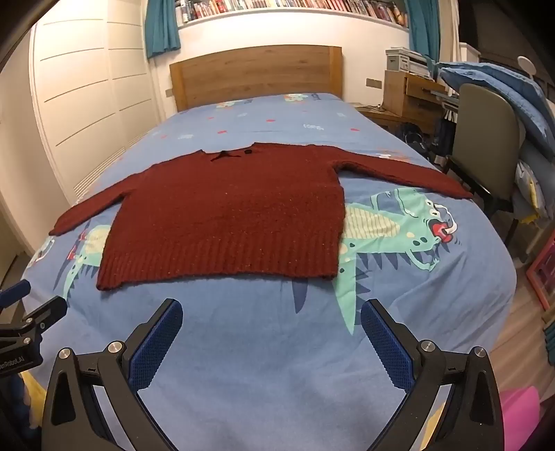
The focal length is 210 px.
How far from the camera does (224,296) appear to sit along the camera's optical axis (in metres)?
0.30

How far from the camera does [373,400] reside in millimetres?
188

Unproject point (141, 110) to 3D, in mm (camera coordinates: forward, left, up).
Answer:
(1360, 1159, 1103)

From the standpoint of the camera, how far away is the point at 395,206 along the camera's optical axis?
40.4 cm

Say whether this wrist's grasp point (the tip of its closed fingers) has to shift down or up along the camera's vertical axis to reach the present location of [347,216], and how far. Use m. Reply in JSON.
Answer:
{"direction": "up", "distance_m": 0.075}

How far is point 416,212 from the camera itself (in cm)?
39.0

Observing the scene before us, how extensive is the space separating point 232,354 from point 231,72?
6.794 feet

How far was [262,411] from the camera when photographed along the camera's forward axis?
197 mm

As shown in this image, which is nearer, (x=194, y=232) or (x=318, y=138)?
(x=194, y=232)

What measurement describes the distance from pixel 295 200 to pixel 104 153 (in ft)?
4.65

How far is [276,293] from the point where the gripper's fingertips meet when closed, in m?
0.18

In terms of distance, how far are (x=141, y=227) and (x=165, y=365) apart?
285mm

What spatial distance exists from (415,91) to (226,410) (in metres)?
2.15

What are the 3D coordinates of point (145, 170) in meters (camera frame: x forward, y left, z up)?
(0.524, 0.377, 0.196)

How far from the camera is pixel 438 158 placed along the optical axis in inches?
61.70

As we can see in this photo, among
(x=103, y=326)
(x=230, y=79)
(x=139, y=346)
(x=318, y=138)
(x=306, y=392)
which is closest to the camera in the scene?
(x=139, y=346)

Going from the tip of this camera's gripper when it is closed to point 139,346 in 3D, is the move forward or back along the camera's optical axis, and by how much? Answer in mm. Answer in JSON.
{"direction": "back", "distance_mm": 58}

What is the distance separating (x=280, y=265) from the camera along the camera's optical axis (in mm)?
325

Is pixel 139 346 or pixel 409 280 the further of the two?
pixel 409 280

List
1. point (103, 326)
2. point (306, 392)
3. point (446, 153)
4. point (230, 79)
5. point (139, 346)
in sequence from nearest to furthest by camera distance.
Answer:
point (139, 346) → point (306, 392) → point (103, 326) → point (446, 153) → point (230, 79)

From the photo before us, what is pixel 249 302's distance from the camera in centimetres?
29.6

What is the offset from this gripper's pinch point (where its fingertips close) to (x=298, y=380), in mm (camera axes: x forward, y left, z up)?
(95, -30, -143)

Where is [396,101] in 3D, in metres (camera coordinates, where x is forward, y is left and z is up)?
(1.412, -1.101, 1.221)

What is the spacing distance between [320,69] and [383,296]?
78.62 inches

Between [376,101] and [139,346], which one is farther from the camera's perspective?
[376,101]

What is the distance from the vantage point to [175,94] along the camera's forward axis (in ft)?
5.17

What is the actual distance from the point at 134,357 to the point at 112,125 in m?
1.70
